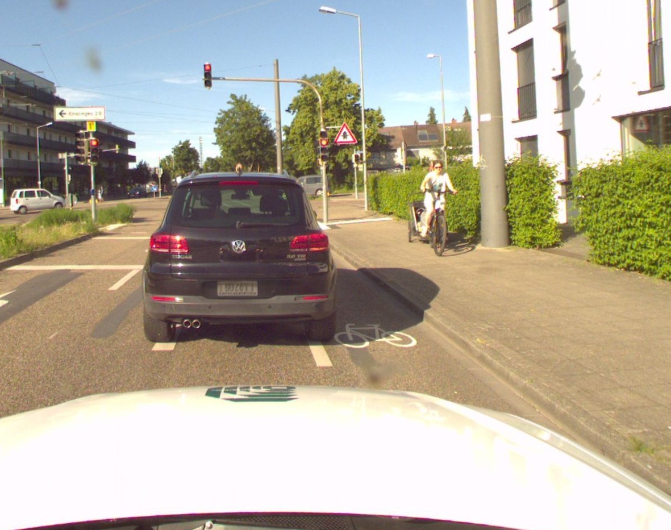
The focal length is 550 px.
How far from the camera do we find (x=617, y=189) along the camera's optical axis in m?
8.28

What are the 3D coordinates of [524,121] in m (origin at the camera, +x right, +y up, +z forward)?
(5.63, 4.42, 17.69)

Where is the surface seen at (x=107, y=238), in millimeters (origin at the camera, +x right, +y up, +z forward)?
(-6436, 673, 14671)

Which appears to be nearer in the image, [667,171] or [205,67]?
[667,171]

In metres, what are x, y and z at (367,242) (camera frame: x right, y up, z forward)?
(0.60, 0.53, 12.90)

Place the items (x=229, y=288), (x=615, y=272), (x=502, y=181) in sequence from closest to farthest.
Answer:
(x=229, y=288), (x=615, y=272), (x=502, y=181)

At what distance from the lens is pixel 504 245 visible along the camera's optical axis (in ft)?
37.4

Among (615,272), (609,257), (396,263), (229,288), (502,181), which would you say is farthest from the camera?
(502,181)

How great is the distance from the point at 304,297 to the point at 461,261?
540cm

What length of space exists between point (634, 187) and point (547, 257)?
2031 millimetres

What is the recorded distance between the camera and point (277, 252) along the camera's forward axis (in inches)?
190

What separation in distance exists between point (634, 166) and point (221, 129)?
62.9 m

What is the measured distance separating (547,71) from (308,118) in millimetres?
33959

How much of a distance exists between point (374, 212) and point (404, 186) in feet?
14.8

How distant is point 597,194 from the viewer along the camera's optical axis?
353 inches

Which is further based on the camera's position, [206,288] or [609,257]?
[609,257]

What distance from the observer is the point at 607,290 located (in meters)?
7.18

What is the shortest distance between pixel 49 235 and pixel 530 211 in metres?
11.0

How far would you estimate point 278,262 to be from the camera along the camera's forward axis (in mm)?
4750

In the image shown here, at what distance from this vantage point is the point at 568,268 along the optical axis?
8.73m

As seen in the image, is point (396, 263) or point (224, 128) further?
point (224, 128)

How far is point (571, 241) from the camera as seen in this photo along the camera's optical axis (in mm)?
11470

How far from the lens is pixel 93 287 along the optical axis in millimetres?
7822
